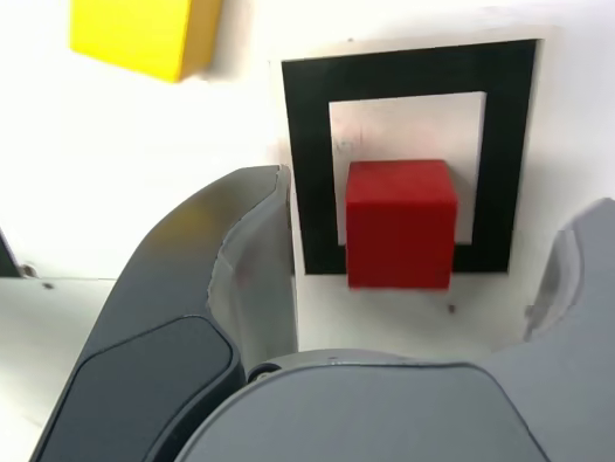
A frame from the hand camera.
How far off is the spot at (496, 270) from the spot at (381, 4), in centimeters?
13.2

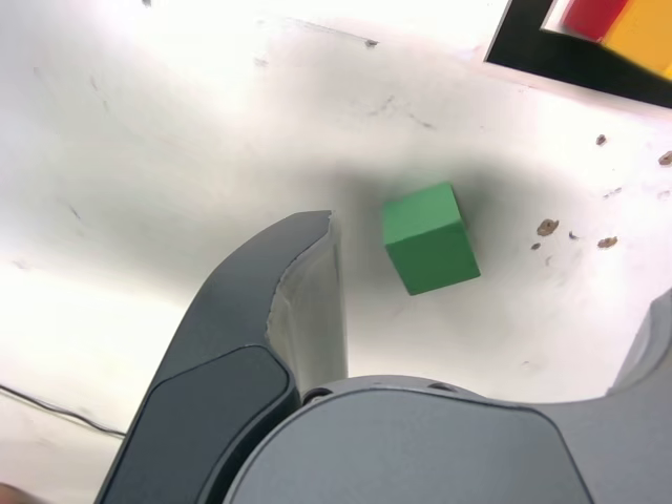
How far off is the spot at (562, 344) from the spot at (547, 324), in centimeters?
2.8

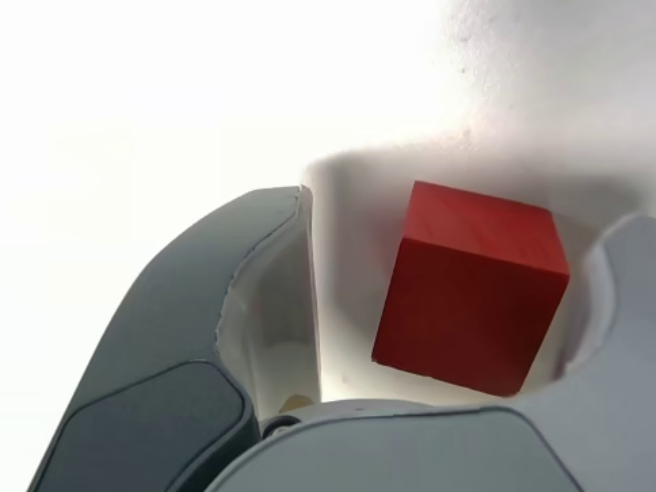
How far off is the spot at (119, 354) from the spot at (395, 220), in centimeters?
10.3

